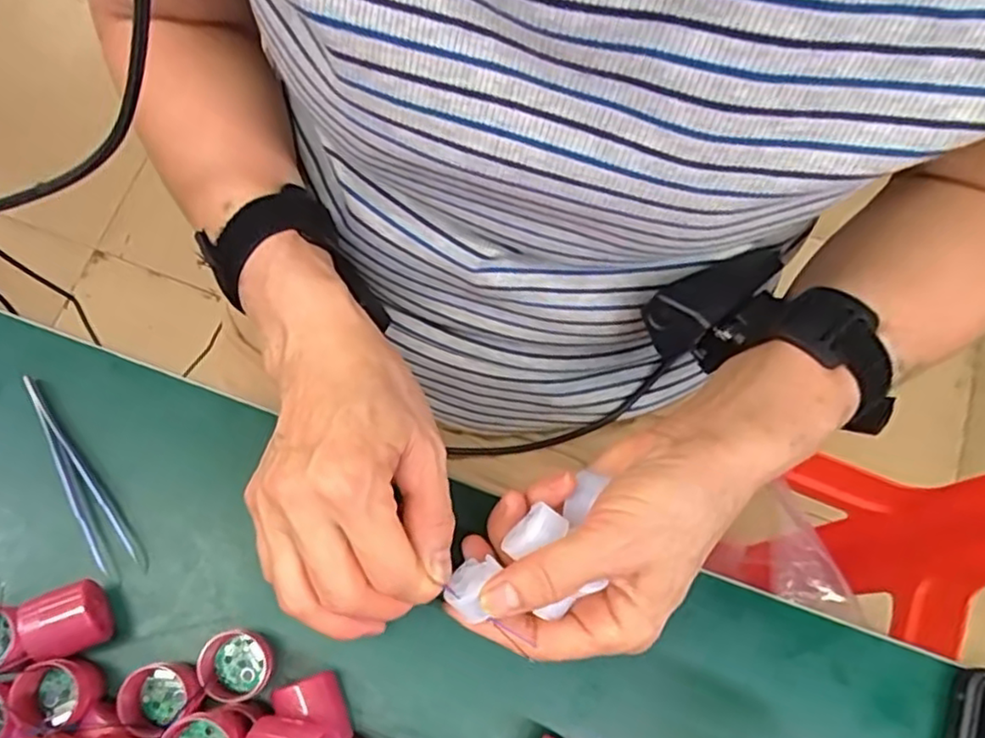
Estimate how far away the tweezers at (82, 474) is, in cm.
32.5
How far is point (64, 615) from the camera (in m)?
0.287
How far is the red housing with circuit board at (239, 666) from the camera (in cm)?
29.7
